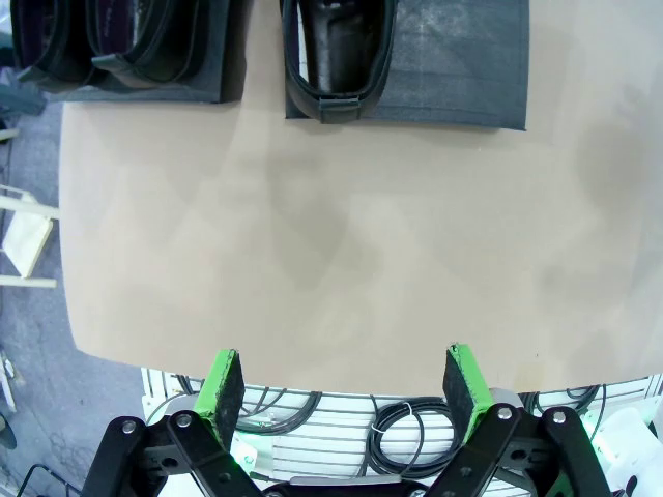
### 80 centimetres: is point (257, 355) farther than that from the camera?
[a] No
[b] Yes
a

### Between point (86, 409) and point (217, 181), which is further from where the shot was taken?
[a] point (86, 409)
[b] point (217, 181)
a

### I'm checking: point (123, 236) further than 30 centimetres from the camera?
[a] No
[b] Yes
b

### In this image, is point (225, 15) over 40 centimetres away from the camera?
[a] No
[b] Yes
a

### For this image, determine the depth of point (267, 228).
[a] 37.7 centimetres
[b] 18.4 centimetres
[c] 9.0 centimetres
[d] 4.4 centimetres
a

